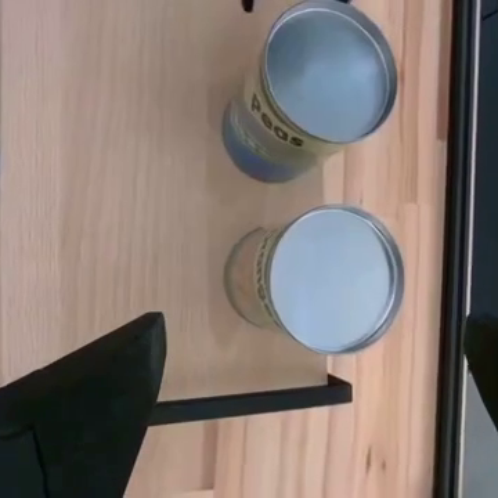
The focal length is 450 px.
Find: distance between gripper tips and the small grey-topped metal can at (313, 103).
1: 5 inches 2: 10 inches 3: 40 inches 4: 20 inches
1
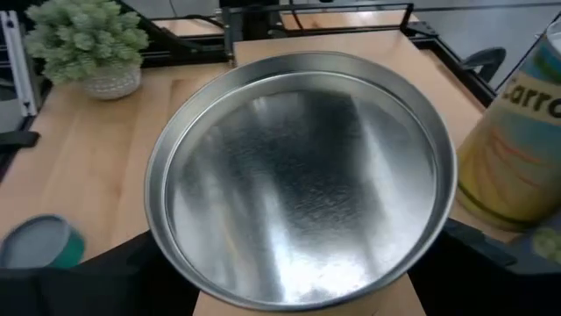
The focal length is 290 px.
Find: distance between gripper tips and the can at (509, 152).
1: 2 inches 2: 1 inch 3: 5 inches 4: 10 inches
3
